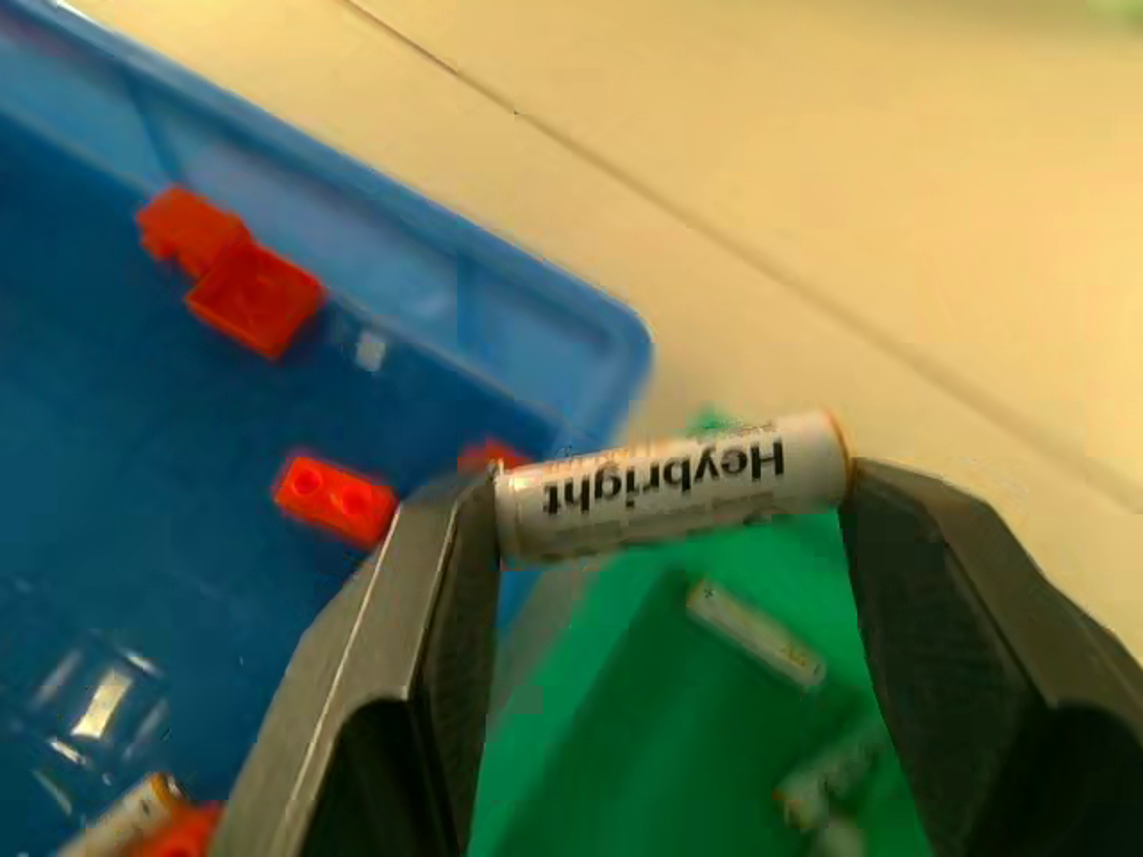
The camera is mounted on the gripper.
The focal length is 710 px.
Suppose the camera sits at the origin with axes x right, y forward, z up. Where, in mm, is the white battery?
14, 93, -8
